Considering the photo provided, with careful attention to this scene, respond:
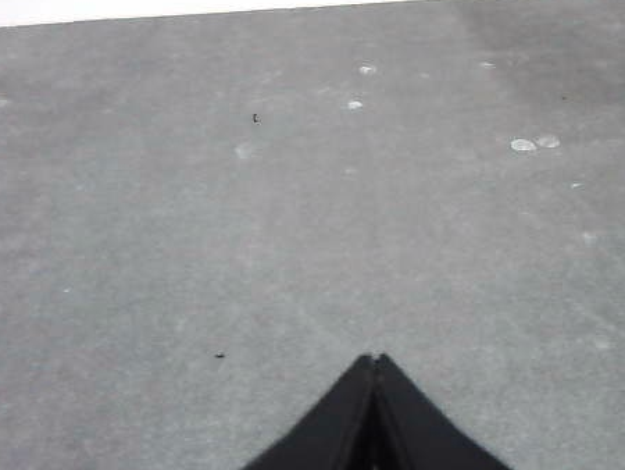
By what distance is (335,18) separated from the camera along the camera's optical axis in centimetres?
65.3

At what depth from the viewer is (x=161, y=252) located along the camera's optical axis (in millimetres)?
348

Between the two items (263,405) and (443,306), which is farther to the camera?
(443,306)

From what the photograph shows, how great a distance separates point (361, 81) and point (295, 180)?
160 millimetres

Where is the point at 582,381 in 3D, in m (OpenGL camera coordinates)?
(0.110, -0.060, -0.249)

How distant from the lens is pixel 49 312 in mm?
316

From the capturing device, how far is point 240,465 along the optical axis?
0.773ft

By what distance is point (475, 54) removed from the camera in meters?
0.547

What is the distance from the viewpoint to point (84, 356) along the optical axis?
290 millimetres

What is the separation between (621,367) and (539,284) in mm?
59

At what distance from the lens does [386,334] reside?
28.1cm

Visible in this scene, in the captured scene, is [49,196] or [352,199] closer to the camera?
[352,199]

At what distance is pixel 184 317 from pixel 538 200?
20.6cm

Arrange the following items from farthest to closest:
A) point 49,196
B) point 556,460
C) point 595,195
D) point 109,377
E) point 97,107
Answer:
point 97,107 > point 49,196 > point 595,195 > point 109,377 > point 556,460

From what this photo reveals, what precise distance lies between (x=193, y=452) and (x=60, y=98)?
379 millimetres

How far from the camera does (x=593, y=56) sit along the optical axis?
52.4 centimetres

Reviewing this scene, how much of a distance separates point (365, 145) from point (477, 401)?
22.6 centimetres

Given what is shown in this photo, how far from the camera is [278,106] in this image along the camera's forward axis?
49.1 cm

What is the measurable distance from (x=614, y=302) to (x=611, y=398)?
5.9 cm

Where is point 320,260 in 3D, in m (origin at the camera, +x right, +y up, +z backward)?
(0.004, -0.013, -0.330)

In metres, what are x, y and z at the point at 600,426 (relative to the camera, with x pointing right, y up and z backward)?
(0.109, -0.073, -0.230)

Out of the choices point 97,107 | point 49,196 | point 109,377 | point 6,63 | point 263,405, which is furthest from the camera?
point 6,63

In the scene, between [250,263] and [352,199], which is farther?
[352,199]
